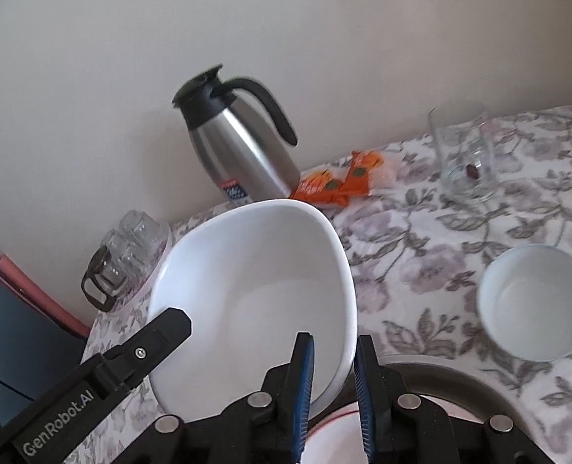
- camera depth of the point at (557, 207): 10.3 inches
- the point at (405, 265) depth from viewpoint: 13.1 inches
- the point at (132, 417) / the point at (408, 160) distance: 24.6 inches
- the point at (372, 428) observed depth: 2.6 inches
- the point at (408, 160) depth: 18.0 inches
